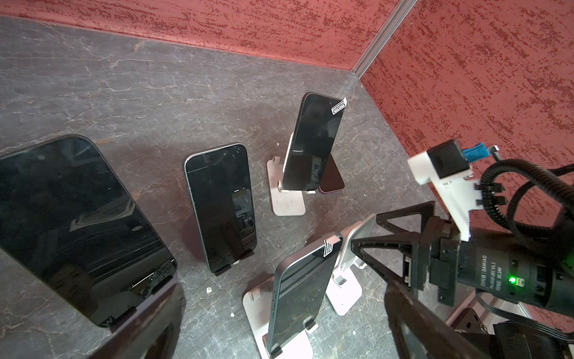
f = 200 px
(1) I need the approach-axis distance from the fingertips to the slim phone at pixel (320,117).
Solution: 24.0 centimetres
(2) How far does the arm still need to advance before the fingertips are even with the round-based stand at pixel (258,298)?
Solution: 11.0 centimetres
(3) For this frame, decide whether the end effector is aligned with the slim phone at pixel (320,117) to within 3 centimetres.
Solution: no
